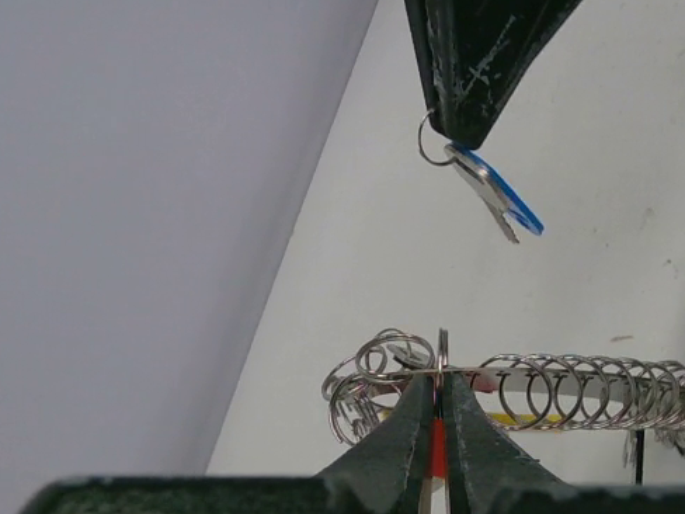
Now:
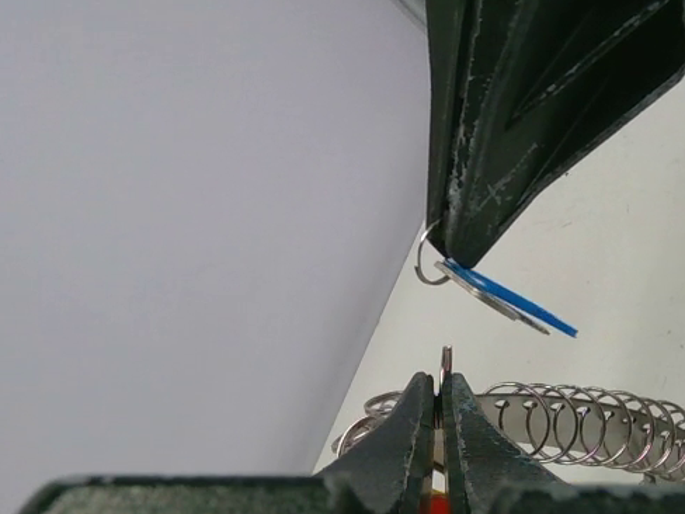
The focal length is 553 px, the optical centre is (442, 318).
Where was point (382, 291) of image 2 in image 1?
[294, 196]
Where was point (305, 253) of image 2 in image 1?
[202, 156]
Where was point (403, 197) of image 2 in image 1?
[310, 89]
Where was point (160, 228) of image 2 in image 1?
[18, 128]
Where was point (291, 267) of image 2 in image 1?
[187, 173]
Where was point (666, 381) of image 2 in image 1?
[590, 280]
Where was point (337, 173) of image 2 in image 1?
[231, 61]
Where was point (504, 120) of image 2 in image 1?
moved
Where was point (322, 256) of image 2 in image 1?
[222, 159]
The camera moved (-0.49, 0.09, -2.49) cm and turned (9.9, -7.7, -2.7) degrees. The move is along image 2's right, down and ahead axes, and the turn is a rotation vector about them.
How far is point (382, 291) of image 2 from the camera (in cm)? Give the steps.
In image 1: (294, 196)
Lens distortion: small
Without the rotation = (294, 196) rotated by (-9.9, 7.7, 2.7) degrees = (377, 291)
Disparity in x = 377 - 382 = -5 px, too small to triangulate
Estimated depth: about 78.5 cm
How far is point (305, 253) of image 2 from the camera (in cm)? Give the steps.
In image 1: (202, 156)
Lens distortion: small
Without the rotation = (202, 156) rotated by (-9.9, 7.7, 2.7) degrees = (298, 252)
Disparity in x = 298 - 305 = -7 px, too small to triangulate
Estimated depth: about 71.9 cm
